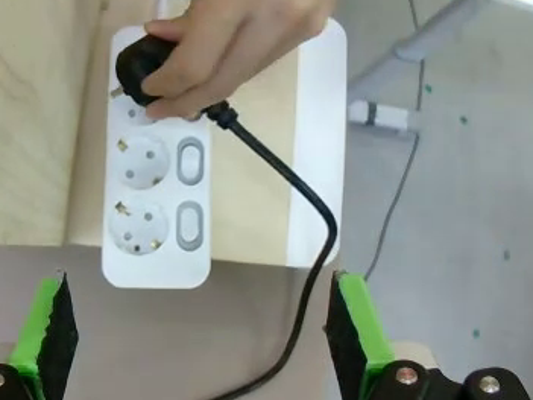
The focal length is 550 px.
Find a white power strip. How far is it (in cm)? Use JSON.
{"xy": [160, 209], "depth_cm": 34.6}
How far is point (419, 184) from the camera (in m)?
1.413
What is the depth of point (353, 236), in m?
1.370
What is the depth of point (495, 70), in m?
1.509
